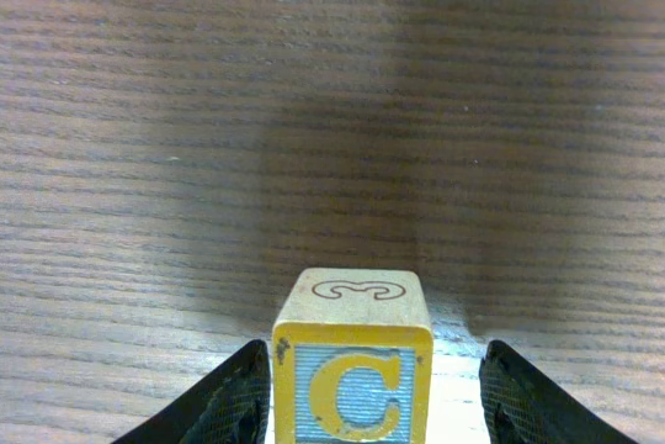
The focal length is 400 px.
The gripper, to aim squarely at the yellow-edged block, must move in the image up.
